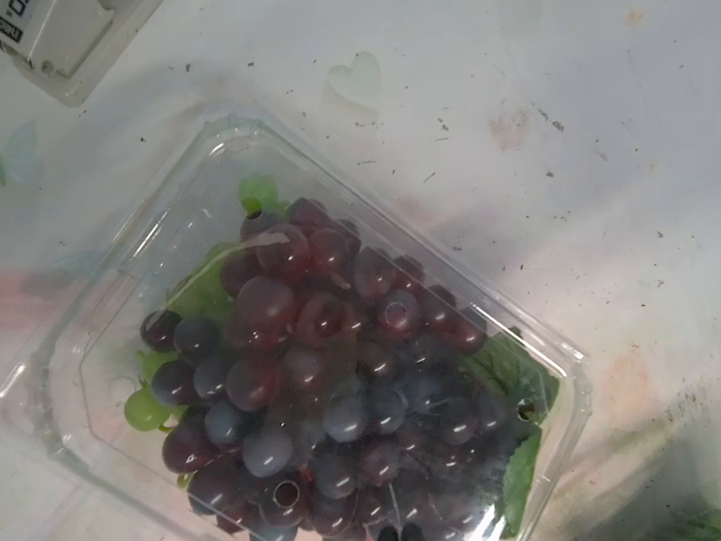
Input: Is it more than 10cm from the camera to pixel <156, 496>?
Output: Yes
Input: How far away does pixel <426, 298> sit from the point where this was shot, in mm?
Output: About 180mm.
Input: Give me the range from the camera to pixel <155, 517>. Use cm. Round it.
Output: The camera is 21cm from pixel <155, 517>.
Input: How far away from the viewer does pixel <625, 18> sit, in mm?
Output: Its depth is about 283mm.
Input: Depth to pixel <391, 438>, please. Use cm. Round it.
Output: About 15cm.
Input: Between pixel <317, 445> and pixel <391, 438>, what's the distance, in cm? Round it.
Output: My estimate is 3cm.
